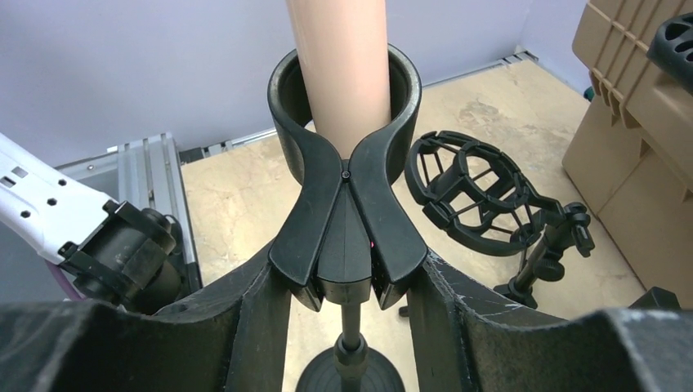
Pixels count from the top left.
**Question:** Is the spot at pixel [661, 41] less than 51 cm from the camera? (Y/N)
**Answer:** Y

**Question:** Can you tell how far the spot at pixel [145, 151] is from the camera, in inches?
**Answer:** approx. 22.9 in

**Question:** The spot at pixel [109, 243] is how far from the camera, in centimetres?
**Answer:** approx. 30.4 cm

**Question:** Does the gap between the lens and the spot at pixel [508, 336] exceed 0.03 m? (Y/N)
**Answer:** Y

